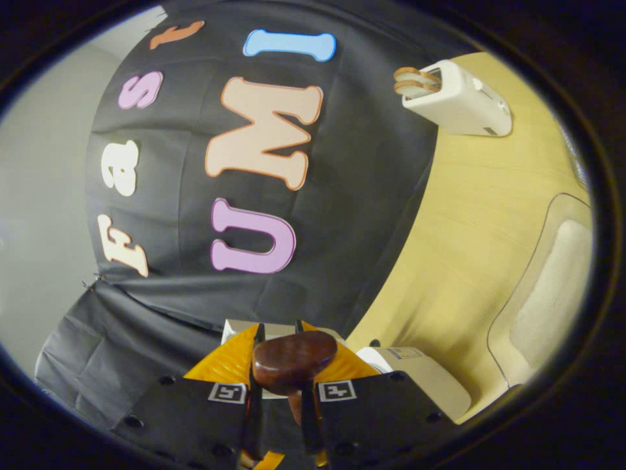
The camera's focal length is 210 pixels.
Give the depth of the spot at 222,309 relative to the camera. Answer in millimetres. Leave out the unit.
705
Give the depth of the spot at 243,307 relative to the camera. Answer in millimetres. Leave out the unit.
712
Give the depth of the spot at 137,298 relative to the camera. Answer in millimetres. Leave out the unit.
682
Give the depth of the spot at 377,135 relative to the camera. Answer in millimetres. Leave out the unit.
541
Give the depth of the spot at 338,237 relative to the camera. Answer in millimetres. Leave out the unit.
663
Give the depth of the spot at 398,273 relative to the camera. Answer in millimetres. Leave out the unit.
600
